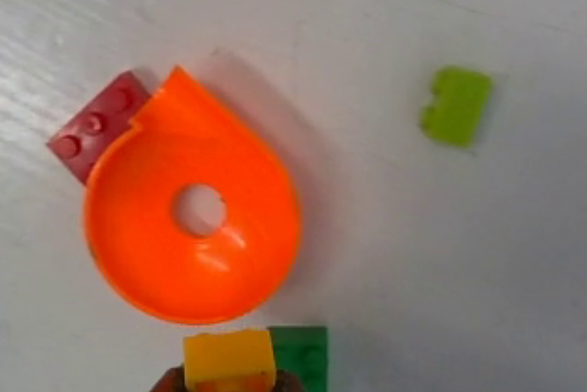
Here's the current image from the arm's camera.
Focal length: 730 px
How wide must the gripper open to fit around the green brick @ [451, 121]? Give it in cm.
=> about 1.1 centimeters
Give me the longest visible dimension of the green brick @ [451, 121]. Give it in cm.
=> about 1.6 centimeters
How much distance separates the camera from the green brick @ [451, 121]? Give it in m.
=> about 0.158 meters
